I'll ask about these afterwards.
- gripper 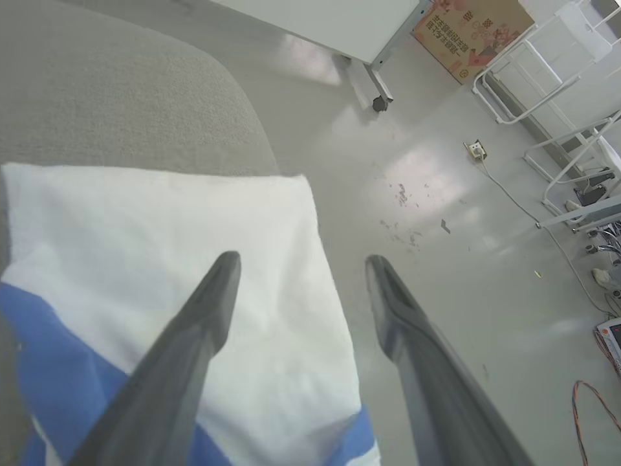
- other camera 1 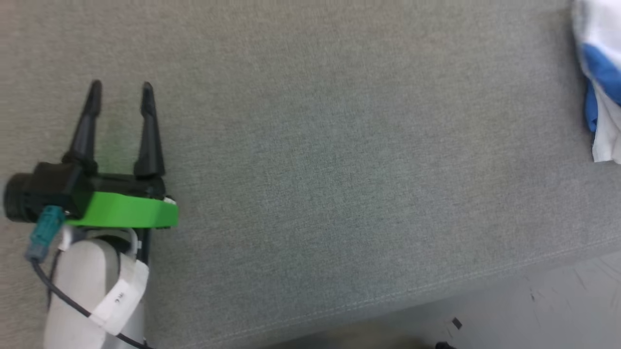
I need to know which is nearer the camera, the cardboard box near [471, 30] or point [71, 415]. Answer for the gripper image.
Point [71, 415].
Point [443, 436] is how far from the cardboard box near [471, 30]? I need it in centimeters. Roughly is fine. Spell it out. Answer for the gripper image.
Two hundred fifty-five centimetres.
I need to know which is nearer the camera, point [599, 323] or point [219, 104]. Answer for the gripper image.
Point [219, 104].
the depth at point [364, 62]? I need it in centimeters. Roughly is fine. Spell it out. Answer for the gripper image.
One hundred twenty-five centimetres.
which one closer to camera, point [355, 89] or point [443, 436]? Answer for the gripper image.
Point [443, 436].
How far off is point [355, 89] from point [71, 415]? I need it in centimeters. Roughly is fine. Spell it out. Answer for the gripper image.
One hundred forty-five centimetres.
